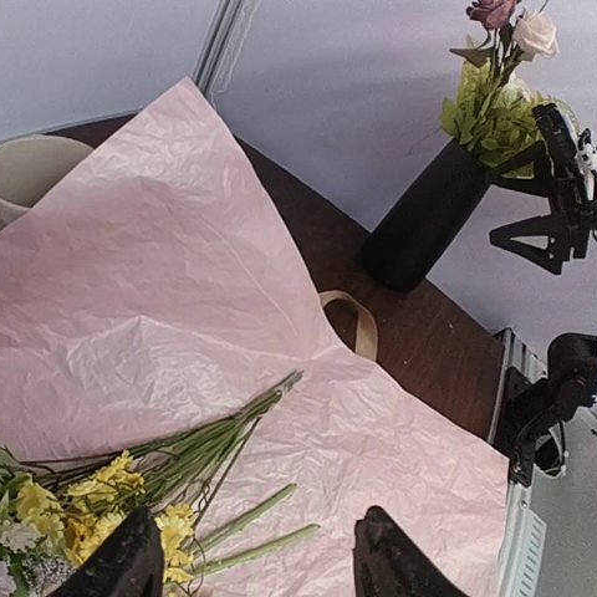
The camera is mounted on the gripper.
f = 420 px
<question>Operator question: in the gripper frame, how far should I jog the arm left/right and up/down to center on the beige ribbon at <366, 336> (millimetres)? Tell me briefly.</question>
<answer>Move 123 millimetres right and 132 millimetres down.</answer>
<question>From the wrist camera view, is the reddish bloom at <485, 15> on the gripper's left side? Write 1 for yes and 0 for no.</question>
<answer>0</answer>
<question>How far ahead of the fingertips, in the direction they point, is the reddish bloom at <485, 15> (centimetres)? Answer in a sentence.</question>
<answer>Along the gripper's pointing direction, the reddish bloom at <485, 15> lies ahead of the fingertips by 32.2 centimetres.</answer>
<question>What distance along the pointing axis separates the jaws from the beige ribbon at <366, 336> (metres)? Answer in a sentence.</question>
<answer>Counting only the direction the gripper points, the beige ribbon at <366, 336> is ahead of the jaw tips by 0.350 metres.</answer>
